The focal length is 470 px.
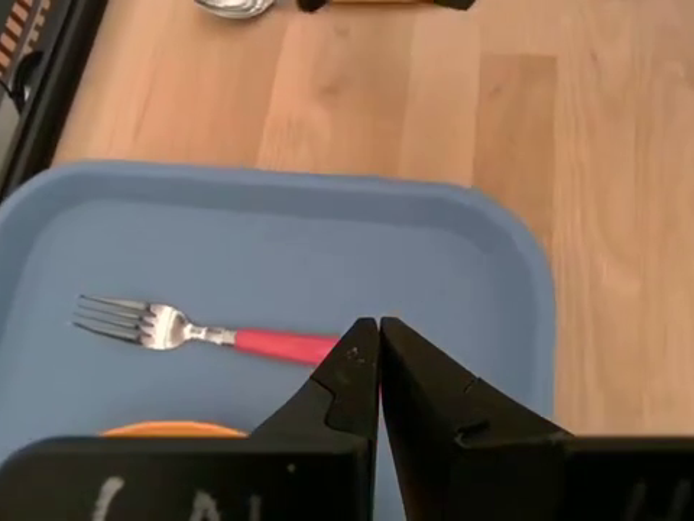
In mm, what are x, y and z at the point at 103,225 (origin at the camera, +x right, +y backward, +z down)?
(-166, -314, -24)

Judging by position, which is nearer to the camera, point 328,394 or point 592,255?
point 328,394

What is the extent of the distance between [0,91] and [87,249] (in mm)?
1659

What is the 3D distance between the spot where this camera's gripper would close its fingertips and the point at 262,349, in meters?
0.170

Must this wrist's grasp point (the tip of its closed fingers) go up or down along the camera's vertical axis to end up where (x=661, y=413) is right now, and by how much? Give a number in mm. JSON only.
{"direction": "down", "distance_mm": 57}

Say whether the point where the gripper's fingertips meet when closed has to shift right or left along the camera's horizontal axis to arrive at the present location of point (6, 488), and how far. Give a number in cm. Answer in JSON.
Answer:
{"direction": "left", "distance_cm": 3.4}

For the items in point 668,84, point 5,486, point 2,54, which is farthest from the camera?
point 2,54

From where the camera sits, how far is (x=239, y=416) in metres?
0.264

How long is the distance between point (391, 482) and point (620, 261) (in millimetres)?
176

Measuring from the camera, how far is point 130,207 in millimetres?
316

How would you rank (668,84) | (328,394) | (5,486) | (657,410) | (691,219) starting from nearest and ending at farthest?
(5,486) < (328,394) < (657,410) < (691,219) < (668,84)

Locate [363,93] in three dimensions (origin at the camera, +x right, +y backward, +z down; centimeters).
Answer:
(1.1, -32.1, -11.4)

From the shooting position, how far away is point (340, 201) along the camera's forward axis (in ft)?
0.933

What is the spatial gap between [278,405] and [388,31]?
264 millimetres

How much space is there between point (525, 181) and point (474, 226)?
0.154ft

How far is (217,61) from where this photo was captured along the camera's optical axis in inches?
13.59

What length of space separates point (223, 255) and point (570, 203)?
213 mm

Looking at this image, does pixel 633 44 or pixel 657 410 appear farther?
pixel 633 44

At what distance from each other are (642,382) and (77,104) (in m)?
0.415

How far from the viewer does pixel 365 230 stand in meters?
0.290

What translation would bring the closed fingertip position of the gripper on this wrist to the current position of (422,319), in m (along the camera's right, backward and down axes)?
(0.036, -0.159, 0.013)

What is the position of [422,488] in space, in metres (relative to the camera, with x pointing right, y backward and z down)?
(0.012, -0.075, 0.037)

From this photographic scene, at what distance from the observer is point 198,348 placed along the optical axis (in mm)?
280

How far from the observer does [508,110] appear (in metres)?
0.303

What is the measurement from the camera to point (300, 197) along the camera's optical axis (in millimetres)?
288

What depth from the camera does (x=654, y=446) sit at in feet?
0.115

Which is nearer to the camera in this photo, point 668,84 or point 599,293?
point 599,293
